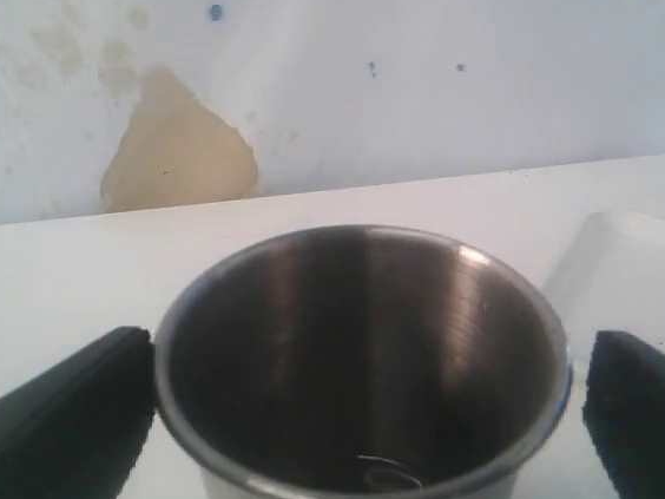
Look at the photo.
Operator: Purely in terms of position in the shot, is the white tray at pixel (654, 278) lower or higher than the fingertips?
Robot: higher
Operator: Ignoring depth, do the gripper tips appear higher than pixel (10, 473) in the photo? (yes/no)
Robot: yes
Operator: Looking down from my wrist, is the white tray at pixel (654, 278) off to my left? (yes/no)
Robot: no
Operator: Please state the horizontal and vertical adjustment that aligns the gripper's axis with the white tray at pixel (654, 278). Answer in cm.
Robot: 18.8cm right, 10.6cm down
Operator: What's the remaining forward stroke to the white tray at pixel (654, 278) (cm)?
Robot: 23.8cm
